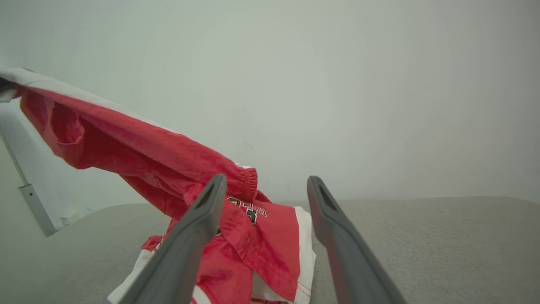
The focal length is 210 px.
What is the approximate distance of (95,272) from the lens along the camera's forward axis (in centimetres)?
32.9

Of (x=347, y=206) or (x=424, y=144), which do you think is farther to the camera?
(x=424, y=144)

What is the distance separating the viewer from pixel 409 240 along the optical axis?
28.7cm

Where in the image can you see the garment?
[168,165]

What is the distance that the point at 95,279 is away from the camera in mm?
314

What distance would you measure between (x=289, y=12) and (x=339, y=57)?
0.580 feet

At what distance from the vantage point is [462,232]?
0.957 feet

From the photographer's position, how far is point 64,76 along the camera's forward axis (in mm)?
741

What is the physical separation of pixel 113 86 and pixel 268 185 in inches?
25.35

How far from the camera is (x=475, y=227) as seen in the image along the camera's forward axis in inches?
11.64

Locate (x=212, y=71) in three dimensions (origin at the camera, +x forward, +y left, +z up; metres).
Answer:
(0.631, 0.167, 0.244)

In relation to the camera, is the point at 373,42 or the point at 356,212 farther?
the point at 373,42

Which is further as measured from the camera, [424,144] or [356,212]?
[424,144]

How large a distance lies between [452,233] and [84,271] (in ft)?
1.91

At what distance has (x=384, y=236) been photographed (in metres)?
0.30

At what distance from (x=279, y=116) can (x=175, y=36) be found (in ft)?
1.29

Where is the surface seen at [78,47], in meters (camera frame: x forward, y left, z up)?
(0.691, 0.655, 0.365)

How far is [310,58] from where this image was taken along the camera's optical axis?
56.2 centimetres
